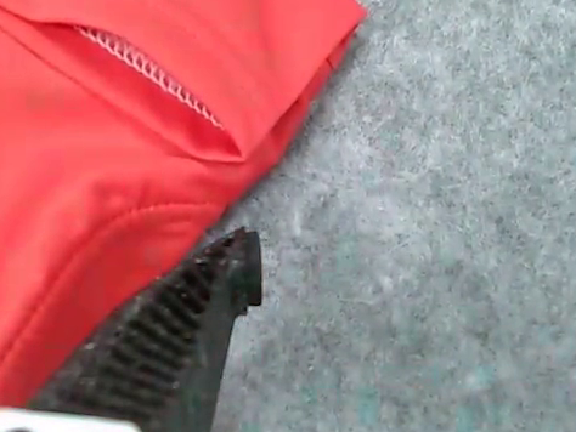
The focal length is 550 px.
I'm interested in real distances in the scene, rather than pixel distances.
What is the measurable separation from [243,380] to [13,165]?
87 millimetres

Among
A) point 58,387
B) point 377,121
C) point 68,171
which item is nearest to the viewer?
point 58,387

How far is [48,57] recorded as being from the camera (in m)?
0.148

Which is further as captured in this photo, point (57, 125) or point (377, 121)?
point (377, 121)

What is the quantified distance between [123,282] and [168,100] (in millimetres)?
52

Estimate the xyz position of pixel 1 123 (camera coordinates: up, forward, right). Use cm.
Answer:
(2.5, 14.7, -7.8)

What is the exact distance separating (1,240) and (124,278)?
1.29 inches

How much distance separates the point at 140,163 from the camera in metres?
0.148

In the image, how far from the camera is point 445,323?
6.92 inches

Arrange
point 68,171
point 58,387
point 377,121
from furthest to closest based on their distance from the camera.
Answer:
point 377,121
point 68,171
point 58,387

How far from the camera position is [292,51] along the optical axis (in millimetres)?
156

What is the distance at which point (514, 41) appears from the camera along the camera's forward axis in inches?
7.34

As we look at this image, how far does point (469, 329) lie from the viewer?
0.582ft

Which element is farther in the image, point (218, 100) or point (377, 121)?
point (377, 121)

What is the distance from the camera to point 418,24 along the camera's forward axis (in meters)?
0.180

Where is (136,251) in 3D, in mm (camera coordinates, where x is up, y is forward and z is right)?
(-10, 150, -41)

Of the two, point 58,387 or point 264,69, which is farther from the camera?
point 264,69

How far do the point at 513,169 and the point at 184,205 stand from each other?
109mm

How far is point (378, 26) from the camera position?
6.96 inches

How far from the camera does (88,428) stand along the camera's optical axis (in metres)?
0.076

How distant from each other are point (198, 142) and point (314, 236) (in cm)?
4.6

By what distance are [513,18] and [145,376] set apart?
0.548 feet

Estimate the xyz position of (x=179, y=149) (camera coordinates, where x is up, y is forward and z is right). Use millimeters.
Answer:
(18, 150, -30)
